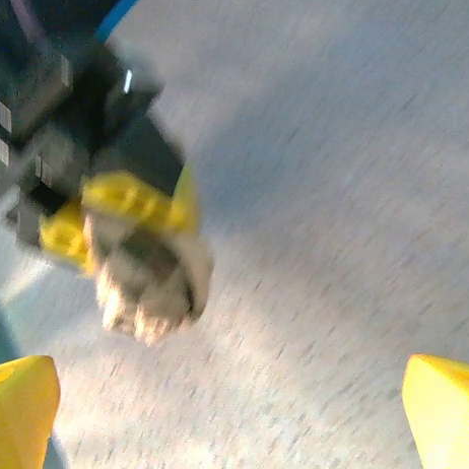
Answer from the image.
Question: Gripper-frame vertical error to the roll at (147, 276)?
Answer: 0.8 inches down

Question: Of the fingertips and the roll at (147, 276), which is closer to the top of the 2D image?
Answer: The roll at (147, 276)

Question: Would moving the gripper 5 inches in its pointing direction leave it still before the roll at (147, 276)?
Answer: Nope

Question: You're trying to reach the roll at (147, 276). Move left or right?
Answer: Left

